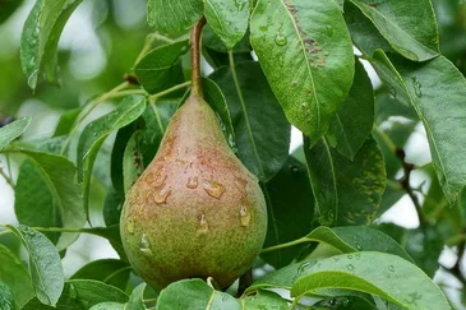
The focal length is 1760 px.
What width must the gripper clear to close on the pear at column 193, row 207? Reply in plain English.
The pear at column 193, row 207 is roughly 2.3 inches across.
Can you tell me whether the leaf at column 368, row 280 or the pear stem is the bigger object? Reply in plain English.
Between the leaf at column 368, row 280 and the pear stem, the physically larger object is the leaf.
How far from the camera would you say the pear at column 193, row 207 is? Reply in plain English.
The estimated depth of the pear at column 193, row 207 from the camera is 28.9 inches.
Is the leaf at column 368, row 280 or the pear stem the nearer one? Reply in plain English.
For the leaf at column 368, row 280 versus the pear stem, closer to the camera is the leaf.
